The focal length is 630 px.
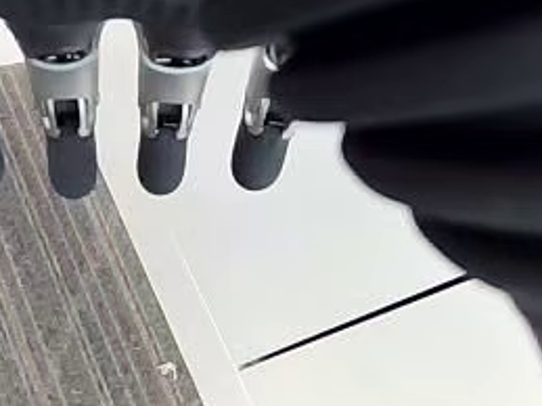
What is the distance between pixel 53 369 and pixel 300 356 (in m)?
0.25

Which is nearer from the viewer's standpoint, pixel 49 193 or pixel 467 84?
pixel 467 84

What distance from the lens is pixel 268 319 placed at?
553mm

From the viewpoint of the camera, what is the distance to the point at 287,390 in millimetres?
567

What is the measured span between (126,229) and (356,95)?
645 mm

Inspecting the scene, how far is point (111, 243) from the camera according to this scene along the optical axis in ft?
2.21

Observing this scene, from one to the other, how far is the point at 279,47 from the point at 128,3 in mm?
19

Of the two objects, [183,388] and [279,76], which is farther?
[183,388]

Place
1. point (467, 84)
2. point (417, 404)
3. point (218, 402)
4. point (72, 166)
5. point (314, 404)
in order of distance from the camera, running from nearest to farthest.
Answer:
point (467, 84)
point (72, 166)
point (417, 404)
point (314, 404)
point (218, 402)

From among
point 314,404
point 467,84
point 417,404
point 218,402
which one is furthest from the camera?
point 218,402

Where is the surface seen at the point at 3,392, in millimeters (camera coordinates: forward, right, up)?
(575, -249, -177)

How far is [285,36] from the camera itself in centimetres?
6.7

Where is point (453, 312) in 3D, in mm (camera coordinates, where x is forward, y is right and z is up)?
(394, 99, -60)

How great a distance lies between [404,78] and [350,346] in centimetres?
43.2

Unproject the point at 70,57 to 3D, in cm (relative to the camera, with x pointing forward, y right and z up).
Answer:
(12.5, -4.2, 3.0)

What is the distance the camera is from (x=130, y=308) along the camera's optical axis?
26.09 inches

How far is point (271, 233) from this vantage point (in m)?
0.51

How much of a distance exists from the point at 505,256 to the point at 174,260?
58.4cm

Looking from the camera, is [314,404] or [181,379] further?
[181,379]

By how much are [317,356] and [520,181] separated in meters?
0.46

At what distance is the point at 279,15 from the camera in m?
0.06

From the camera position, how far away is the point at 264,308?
21.76 inches

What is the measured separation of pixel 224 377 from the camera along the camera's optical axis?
24.92 inches
